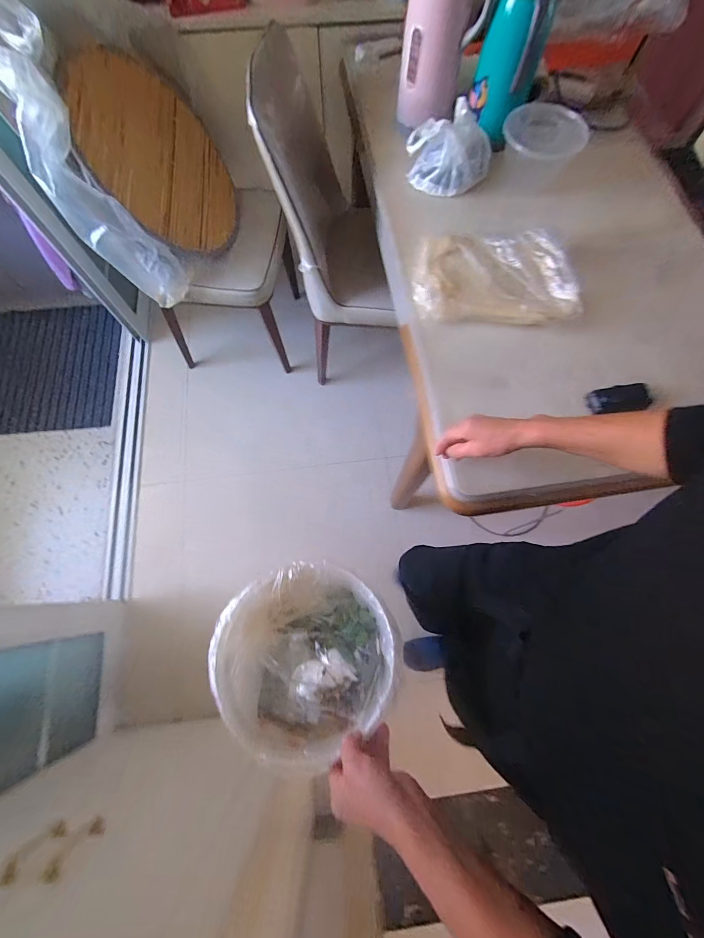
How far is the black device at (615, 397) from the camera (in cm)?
63.2
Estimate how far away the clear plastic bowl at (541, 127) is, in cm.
75.8
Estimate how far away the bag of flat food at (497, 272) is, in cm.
68.4
